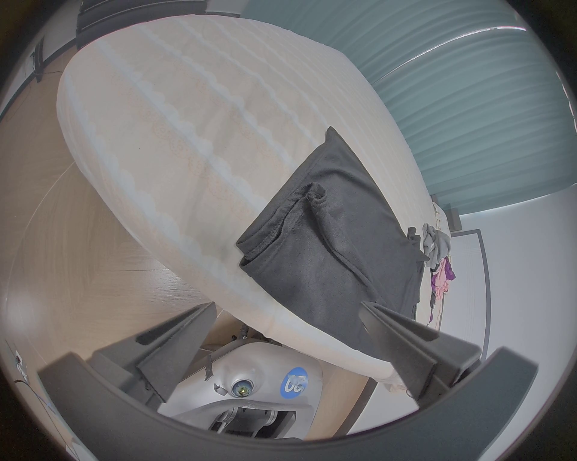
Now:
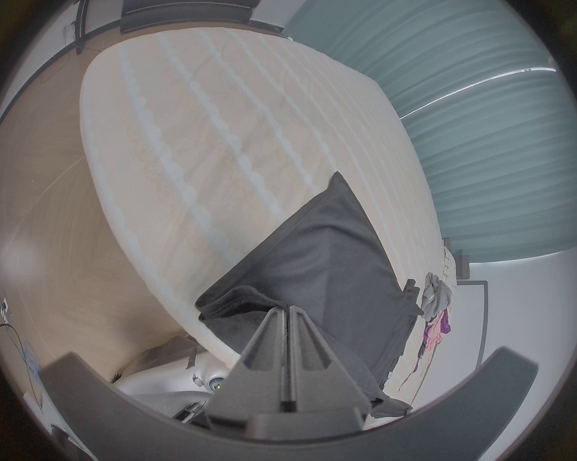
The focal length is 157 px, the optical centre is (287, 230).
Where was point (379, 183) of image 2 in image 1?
[366, 139]
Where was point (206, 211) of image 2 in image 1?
[224, 160]
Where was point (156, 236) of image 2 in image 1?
[174, 190]
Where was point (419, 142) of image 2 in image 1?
[393, 106]
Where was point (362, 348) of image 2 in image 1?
[386, 292]
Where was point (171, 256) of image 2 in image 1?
[194, 208]
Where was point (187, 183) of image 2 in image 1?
[200, 137]
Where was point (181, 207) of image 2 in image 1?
[198, 158]
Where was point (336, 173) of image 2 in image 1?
[330, 128]
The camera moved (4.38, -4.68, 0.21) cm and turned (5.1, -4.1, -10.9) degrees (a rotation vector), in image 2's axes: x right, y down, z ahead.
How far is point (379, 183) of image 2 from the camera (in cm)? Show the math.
In image 1: (366, 139)
Lens distortion: too large to triangulate
Depth by eye ≈ 36.6 cm
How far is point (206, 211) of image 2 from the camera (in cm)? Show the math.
In image 1: (224, 160)
Lens distortion: too large to triangulate
Depth by eye ≈ 15.0 cm
